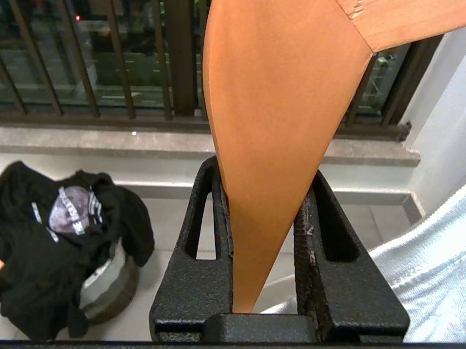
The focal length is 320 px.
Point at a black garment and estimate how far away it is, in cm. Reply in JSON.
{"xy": [59, 219], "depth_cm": 79.5}
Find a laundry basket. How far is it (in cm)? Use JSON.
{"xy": [108, 286], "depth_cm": 76.6}
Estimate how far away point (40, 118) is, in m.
1.063
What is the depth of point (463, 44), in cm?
84.4
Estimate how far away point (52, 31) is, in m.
0.898
